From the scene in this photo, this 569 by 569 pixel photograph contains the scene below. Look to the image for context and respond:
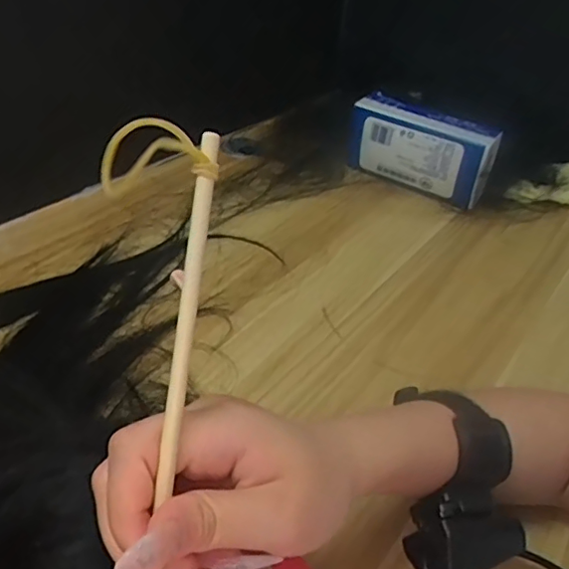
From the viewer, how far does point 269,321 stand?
52.2 cm

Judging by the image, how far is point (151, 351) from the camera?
477mm

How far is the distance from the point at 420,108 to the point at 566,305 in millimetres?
285

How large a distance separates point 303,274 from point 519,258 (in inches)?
9.77

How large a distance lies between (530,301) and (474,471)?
321mm

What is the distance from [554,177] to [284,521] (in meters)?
0.668

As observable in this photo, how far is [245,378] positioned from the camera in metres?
0.470

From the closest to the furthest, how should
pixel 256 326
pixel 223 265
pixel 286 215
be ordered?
pixel 256 326 → pixel 223 265 → pixel 286 215

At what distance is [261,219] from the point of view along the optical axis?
0.657m

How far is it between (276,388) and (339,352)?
0.222 feet

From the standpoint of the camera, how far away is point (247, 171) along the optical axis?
2.444 ft

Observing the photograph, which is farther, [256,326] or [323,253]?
[323,253]

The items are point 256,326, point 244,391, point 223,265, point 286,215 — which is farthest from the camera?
point 286,215

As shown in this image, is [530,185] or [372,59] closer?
[372,59]

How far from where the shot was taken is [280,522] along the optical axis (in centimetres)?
20.3

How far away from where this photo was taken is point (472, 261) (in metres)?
0.616

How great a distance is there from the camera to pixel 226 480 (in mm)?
215

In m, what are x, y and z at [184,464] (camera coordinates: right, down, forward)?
(-0.035, 0.064, 0.201)

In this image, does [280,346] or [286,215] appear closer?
[280,346]

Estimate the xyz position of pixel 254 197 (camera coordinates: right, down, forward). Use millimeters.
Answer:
(-37, -106, 690)

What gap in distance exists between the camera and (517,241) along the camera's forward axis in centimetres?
65.5

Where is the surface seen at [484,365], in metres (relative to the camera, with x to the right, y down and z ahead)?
(0.183, 0.074, 0.517)

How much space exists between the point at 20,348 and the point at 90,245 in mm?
155
